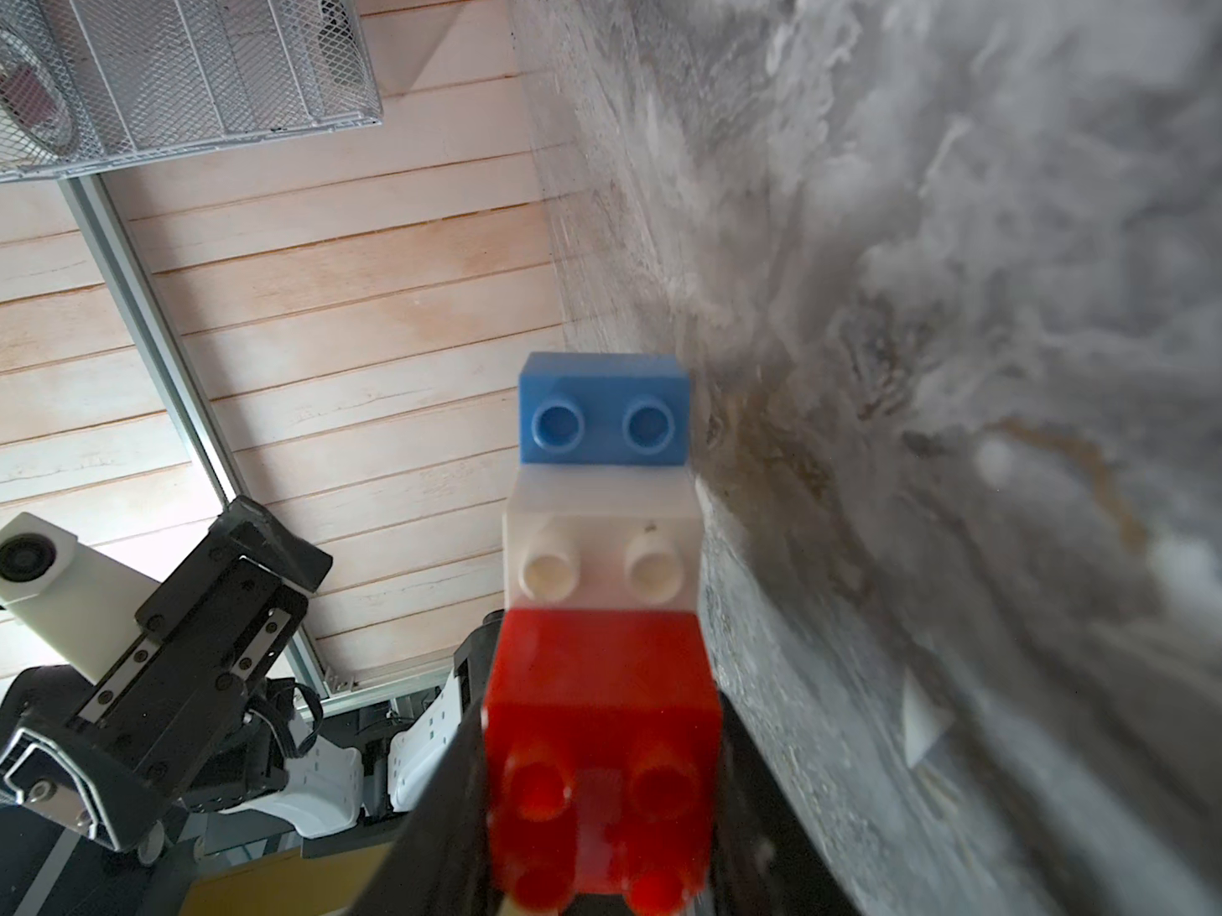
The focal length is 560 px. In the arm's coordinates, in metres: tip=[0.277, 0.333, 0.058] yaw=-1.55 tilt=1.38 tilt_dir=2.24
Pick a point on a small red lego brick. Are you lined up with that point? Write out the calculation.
Small red lego brick: pixel (599, 697)
Going straight down, the gripper lands at: (862, 654)
Gap right in the image ≈ -0.003 m
Gap up in the image ≈ 0.026 m, ignoring height (the point only appears below the landing spot because of the viewpoint)
Image right, in the arm's axes = (cos(yaw), sin(yaw)) = (cos(-1.55), sin(-1.55)) = (0.021, -1.000)
Image up, in the arm's axes = (-sin(yaw), cos(yaw)) = (1.000, 0.021)
Move = gap right * image right + gap up * image up = -0.003 * (0.021, -1.000) + 0.026 * (1.000, 0.021) = (0.026, 0.004) m
Goal = tip + move = (0.277, 0.333) + (0.026, 0.004) = (0.303, 0.337) m
Length of the move = sqrt(0.026^2 + 0.004^2) = 0.026 m
Lined up (within 0.02 m)? 0.026 >= 0.02, so no
